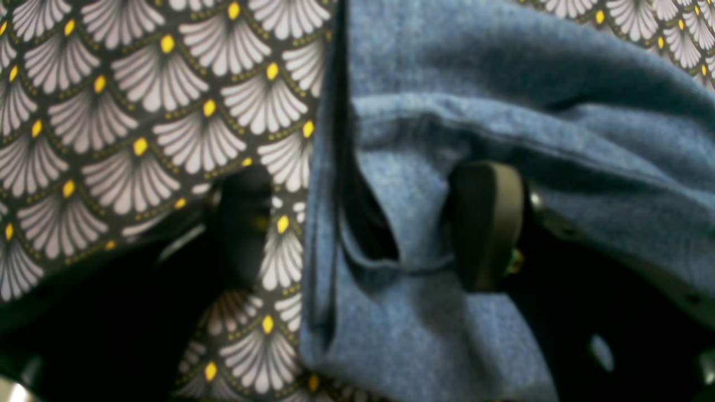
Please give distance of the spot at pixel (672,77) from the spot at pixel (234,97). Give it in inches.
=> ~6.4in
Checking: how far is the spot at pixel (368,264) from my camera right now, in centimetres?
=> ~10.0cm
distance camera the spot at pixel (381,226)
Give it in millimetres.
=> ~99mm
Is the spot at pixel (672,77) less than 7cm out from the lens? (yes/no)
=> no
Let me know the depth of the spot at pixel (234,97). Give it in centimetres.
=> ~11.8cm
